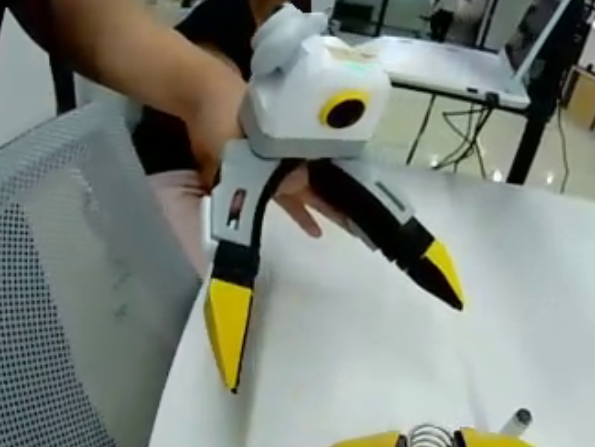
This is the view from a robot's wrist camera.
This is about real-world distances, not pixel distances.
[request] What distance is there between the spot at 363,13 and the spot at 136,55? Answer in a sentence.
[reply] In the real scene, the spot at 363,13 and the spot at 136,55 are separated by 208.6 in, point to point.
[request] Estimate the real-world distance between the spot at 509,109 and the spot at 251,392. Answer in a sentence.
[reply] The distance separating the spot at 509,109 and the spot at 251,392 is roughly 16.3 in.
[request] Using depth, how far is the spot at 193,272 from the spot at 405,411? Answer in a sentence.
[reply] The spot at 193,272 and the spot at 405,411 sit about 8.4 in from each other.
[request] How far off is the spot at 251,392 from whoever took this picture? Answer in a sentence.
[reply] The distance between the camera and the spot at 251,392 comes out to 9.6 in.
